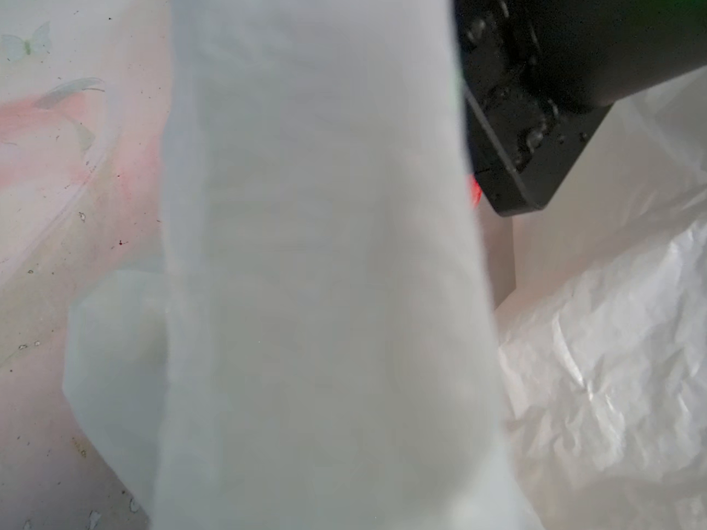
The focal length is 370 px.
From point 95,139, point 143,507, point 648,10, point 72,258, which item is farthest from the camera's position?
point 95,139

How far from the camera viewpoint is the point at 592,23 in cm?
9.1

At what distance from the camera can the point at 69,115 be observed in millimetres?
283

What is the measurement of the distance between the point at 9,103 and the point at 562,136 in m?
0.382

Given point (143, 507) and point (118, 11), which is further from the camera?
point (118, 11)

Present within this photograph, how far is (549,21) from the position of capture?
97mm

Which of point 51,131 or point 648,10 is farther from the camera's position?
point 51,131

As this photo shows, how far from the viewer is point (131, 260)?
0.243m

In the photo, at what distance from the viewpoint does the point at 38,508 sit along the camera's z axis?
0.191m

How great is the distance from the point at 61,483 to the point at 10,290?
0.124 m

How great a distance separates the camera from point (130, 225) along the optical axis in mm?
253

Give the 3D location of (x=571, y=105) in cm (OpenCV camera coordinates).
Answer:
(6.0, -4.0, 10.8)

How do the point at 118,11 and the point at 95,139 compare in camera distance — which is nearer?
the point at 95,139

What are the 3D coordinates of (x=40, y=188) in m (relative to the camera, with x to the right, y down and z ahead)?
(-0.228, -0.052, 0.261)

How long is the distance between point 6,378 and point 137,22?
0.909ft

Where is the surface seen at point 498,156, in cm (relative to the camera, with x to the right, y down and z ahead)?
(3.9, -2.7, 10.5)

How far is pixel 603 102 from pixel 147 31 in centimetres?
34.9

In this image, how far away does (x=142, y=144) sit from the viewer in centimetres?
27.6

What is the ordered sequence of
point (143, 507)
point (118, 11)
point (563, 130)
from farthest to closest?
point (118, 11) > point (143, 507) > point (563, 130)

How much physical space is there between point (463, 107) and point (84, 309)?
0.250m

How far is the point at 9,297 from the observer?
23.2 cm

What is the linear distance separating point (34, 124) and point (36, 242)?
9.6 centimetres

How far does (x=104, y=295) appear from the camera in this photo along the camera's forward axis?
0.233 meters
